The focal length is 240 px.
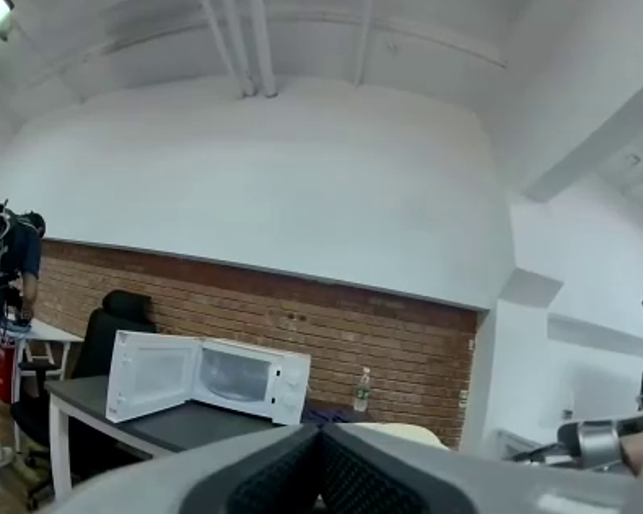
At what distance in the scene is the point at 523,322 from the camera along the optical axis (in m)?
1.183

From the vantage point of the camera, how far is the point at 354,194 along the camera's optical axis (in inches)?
58.87

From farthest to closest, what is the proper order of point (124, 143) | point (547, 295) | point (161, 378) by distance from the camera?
point (124, 143), point (547, 295), point (161, 378)

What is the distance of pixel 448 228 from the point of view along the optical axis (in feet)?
4.710

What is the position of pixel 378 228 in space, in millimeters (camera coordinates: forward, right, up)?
(1420, 326, 169)

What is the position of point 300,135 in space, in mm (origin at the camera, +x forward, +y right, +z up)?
(1658, -142, 835)

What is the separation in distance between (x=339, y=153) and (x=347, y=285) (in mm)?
865

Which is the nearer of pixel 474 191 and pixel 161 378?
pixel 161 378

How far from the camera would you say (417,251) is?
54.19 inches

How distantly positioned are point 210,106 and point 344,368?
2.162 metres

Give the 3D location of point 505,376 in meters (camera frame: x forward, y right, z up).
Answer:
(1.074, 1.044, -0.624)

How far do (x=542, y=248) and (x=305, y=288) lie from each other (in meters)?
1.447

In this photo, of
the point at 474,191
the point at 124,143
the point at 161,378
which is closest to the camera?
the point at 161,378

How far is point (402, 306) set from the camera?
1405mm

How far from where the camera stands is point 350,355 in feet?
4.267

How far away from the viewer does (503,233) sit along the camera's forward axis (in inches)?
51.41

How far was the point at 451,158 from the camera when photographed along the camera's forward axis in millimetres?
1636

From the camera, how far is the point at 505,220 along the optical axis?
130.8cm

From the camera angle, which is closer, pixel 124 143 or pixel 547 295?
pixel 547 295

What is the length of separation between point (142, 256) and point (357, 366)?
1.601m

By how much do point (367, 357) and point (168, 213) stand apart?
1514mm

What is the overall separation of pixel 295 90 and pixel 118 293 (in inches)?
76.69

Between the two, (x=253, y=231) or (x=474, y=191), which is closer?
(x=253, y=231)
